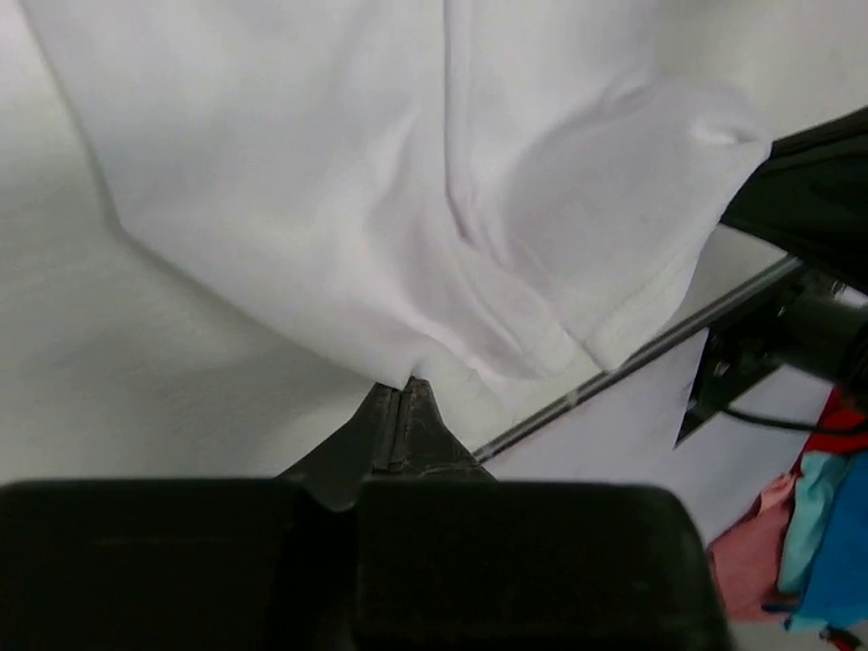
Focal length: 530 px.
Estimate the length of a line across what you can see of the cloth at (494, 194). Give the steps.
Real size ≈ 19.0 cm
Edges: (110, 194), (733, 194)
Size in the image = 733 - 110 = 623 px
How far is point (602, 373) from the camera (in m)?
0.333
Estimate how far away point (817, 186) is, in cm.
16.7
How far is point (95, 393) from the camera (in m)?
0.167
